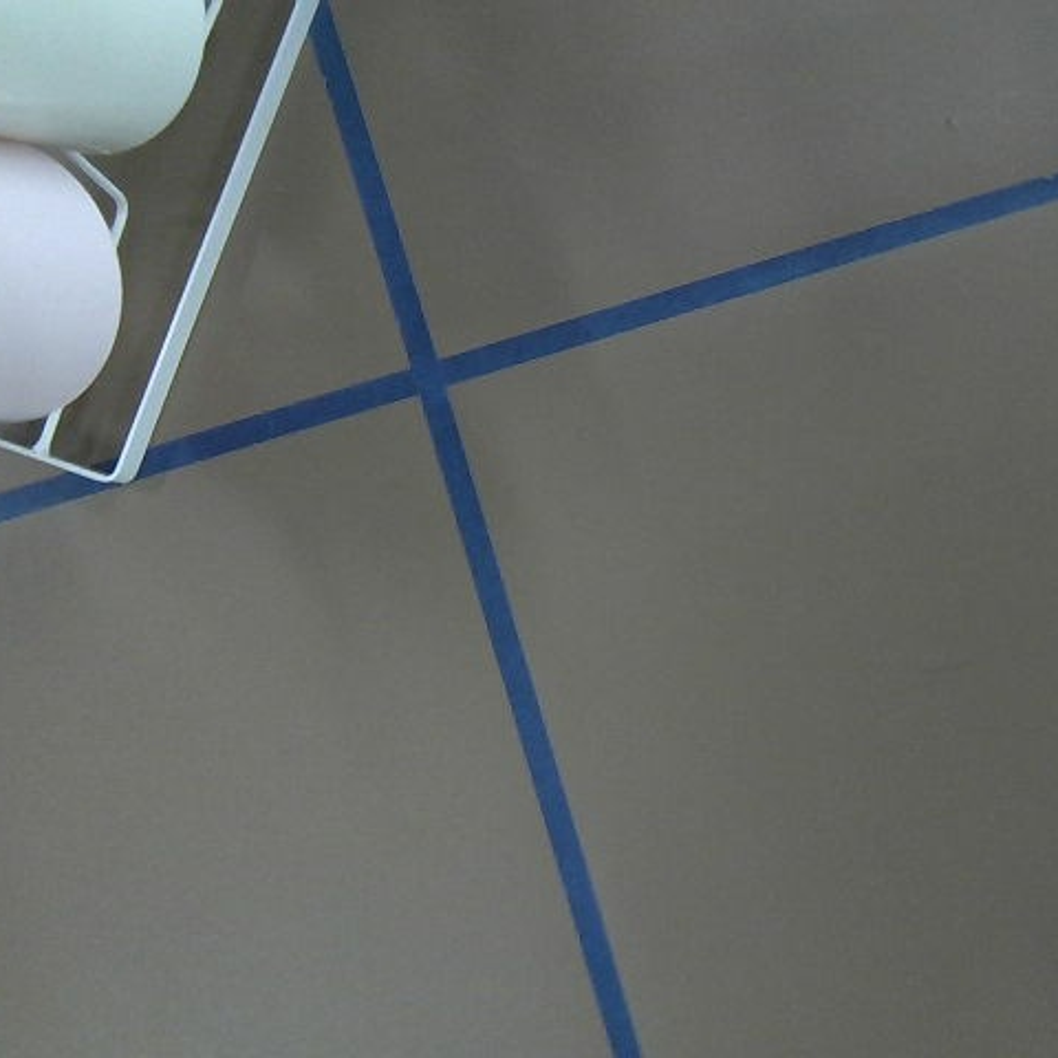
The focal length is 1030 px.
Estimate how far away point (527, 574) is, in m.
0.366
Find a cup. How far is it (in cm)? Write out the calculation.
Pixel: (12, 287)
Opposite edges: (11, 144), (11, 419)
Size in the image = 419 - 144 = 275 px
Actual size: about 6.9 cm
Depth = focal length * actual size / size in the image = 1030 * 6.9 / 275 = 25.8 cm
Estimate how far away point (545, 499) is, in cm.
36.6
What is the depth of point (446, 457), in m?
0.365
